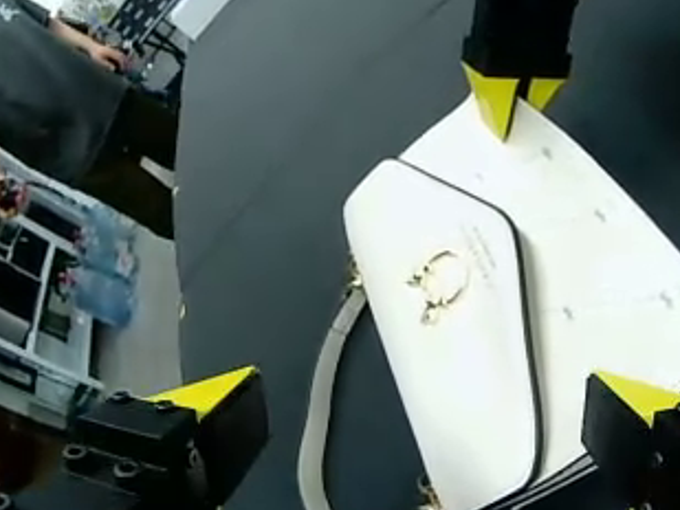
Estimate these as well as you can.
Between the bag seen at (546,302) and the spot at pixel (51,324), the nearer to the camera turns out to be the bag seen at (546,302).
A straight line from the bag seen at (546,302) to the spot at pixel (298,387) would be 8.5 inches long.
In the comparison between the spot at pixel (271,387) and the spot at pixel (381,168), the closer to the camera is the spot at pixel (381,168).
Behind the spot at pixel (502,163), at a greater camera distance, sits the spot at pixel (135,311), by 115.4 inches.
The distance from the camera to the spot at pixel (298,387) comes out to 13.2 inches.
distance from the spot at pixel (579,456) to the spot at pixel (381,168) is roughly 7.8 inches
